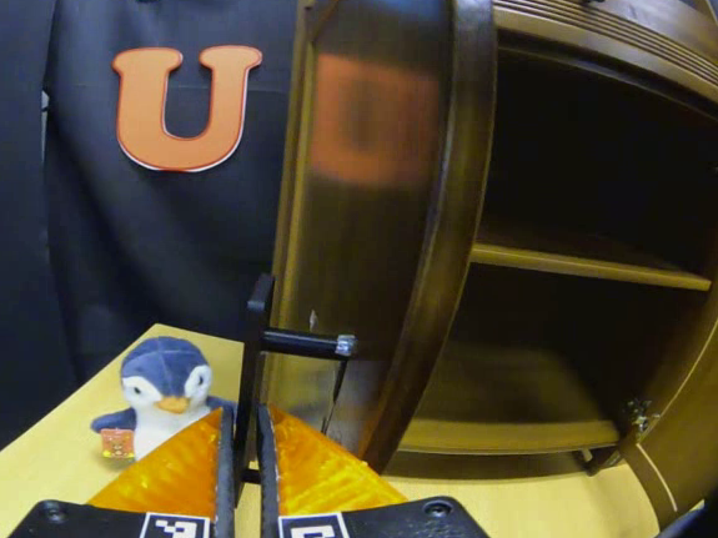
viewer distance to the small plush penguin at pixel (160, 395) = 33.1cm
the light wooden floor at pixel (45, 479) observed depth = 27.8cm
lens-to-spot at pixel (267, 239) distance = 74.5cm
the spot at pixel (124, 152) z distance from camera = 63.3cm
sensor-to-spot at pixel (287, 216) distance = 33.3cm
